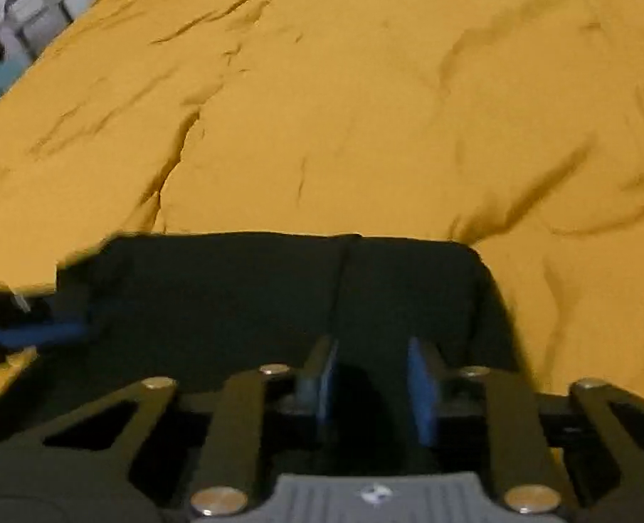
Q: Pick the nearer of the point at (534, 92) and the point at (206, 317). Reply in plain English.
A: From the camera's viewpoint, the closer of the point at (534, 92) and the point at (206, 317) is the point at (206, 317).
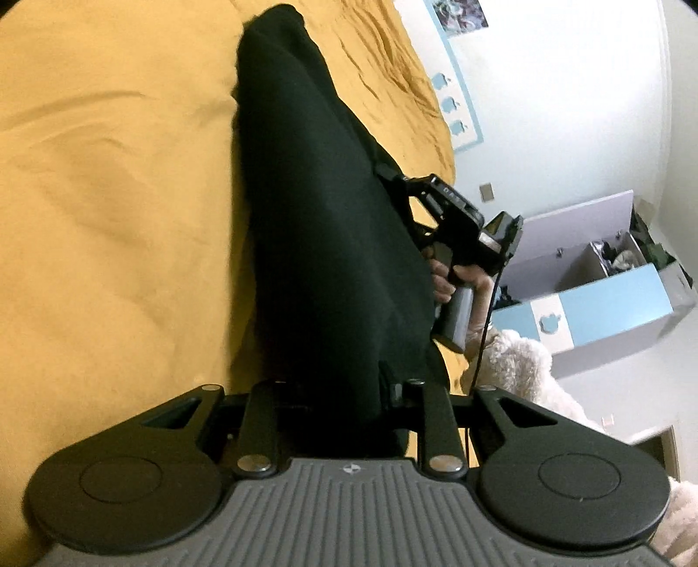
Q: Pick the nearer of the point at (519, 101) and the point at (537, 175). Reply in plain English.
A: From the camera's viewpoint, the closer of the point at (519, 101) and the point at (537, 175) is the point at (519, 101).
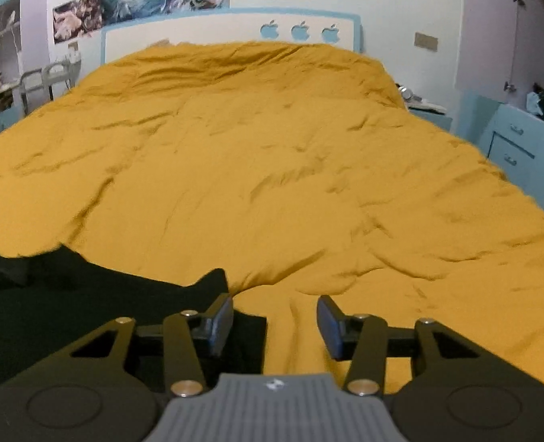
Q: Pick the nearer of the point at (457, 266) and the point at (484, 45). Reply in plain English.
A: From the camera's viewpoint, the closer of the point at (457, 266) and the point at (484, 45) is the point at (457, 266).
